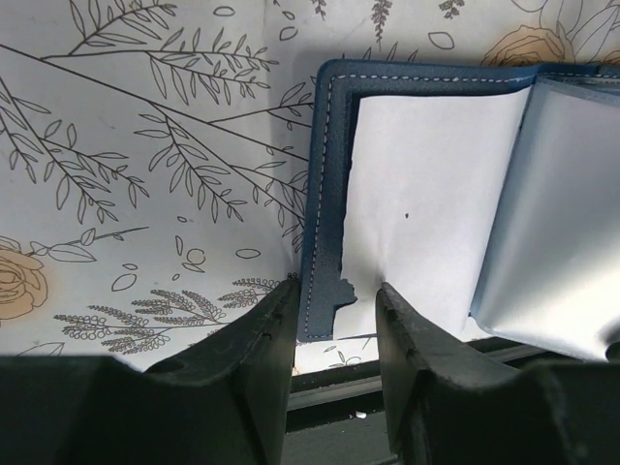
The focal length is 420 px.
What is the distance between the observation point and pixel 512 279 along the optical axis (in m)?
0.155

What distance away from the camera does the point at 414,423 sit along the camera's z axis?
2.58 inches

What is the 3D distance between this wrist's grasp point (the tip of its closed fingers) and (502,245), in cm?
6.6

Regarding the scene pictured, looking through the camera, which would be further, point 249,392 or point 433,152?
point 433,152

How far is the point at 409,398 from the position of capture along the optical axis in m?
0.071

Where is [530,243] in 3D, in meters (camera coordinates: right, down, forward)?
(0.081, 0.004, 0.146)

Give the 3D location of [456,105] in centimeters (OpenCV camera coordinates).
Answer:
(4.4, -3.8, 12.1)

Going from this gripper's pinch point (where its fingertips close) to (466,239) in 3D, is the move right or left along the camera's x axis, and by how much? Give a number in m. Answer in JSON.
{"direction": "right", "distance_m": 0.048}

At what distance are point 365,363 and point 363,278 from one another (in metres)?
0.054

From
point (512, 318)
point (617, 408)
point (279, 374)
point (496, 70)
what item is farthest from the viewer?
point (512, 318)

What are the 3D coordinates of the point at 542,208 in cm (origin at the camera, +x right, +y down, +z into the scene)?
(8.1, -0.8, 13.9)

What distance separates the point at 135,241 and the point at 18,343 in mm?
51

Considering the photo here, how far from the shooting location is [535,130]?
13.1cm

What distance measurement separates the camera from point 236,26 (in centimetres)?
10.9

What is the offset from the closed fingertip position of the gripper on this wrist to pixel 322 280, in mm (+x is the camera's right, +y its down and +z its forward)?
(-5, -4, -3)

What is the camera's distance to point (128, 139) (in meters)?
0.116

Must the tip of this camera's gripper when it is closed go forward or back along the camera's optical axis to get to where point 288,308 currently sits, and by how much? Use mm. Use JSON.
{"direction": "back", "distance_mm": 32}

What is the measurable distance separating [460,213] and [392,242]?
1.03 inches

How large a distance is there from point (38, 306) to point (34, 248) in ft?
0.068

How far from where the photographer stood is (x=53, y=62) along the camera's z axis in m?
0.104

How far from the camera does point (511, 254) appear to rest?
152mm

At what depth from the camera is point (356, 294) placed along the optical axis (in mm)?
151

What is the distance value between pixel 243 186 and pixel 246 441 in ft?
0.257

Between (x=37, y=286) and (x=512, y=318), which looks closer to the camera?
(x=37, y=286)

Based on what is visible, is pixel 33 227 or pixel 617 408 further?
pixel 33 227

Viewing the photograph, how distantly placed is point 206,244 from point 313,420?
0.106m

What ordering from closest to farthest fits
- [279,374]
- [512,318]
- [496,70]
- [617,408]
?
[617,408], [279,374], [496,70], [512,318]
